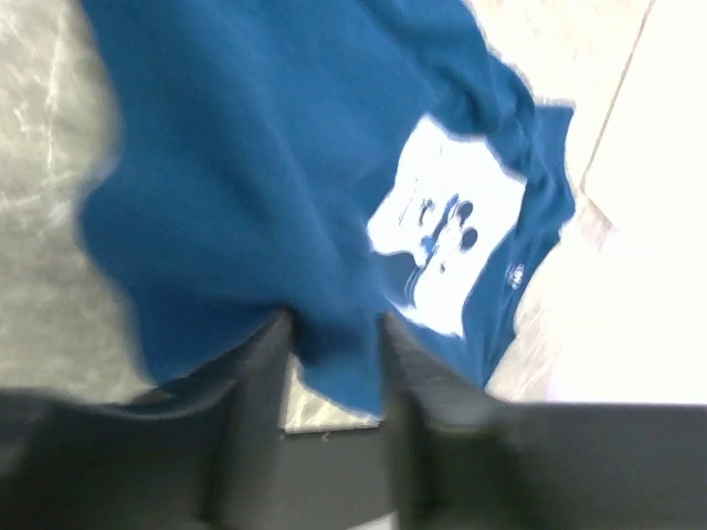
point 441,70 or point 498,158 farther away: point 498,158
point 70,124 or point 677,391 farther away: point 677,391
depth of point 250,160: 0.194 m
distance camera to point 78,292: 0.217 m
